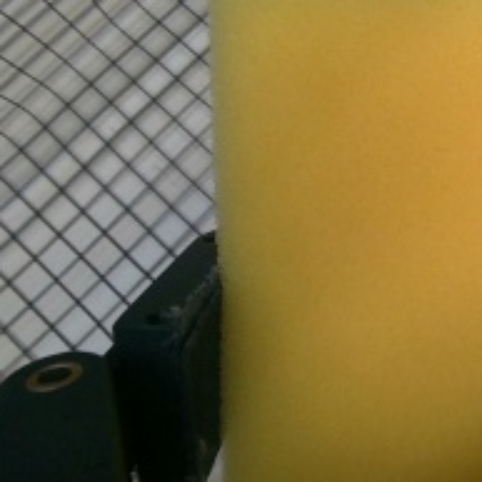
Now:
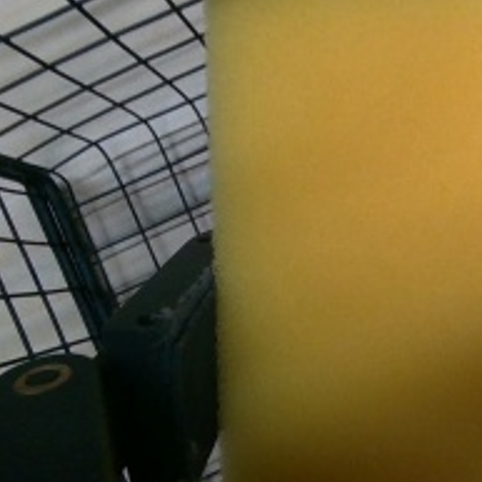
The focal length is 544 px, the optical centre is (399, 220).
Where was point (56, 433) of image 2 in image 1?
on the gripper
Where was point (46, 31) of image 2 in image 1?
out of view
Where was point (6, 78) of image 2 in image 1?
out of view
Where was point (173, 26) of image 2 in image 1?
out of view
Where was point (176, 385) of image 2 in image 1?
on the gripper
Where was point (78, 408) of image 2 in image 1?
on the gripper
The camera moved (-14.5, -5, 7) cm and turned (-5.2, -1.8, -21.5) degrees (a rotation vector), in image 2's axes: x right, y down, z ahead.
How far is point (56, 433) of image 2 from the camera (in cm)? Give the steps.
In image 1: it moves with the camera, so can't triangulate
Estimated depth ~ 5.4 cm
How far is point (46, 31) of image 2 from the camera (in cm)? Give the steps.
In image 1: out of view, so can't triangulate
Estimated depth ~ 14.8 cm
